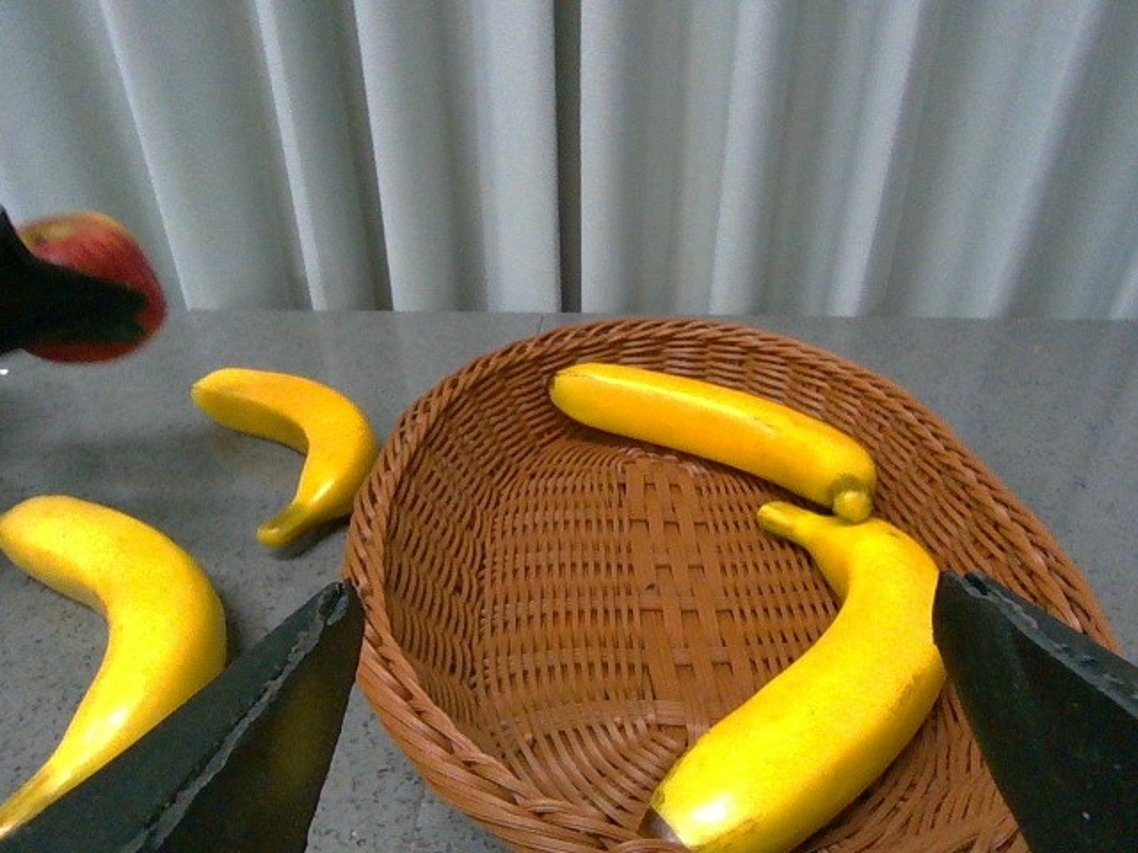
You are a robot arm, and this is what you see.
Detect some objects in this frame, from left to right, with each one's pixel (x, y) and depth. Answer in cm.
1. yellow banana: [166, 640]; 24.7 cm
2. yellow banana: [338, 445]; 37.3 cm
3. brown wicker basket: [557, 608]; 30.1 cm
4. yellow banana: [783, 765]; 19.3 cm
5. yellow banana: [795, 450]; 34.3 cm

